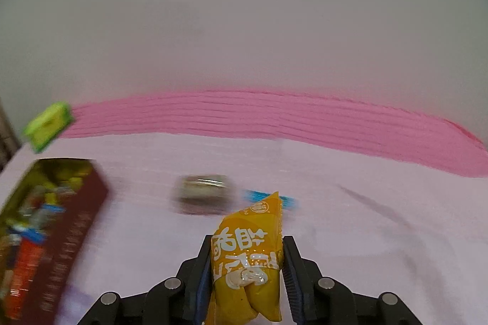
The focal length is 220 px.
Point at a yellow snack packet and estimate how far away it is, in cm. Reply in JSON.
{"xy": [247, 256], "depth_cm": 9.0}
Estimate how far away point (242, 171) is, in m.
0.256
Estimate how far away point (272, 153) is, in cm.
27.4
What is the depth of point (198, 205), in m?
0.210
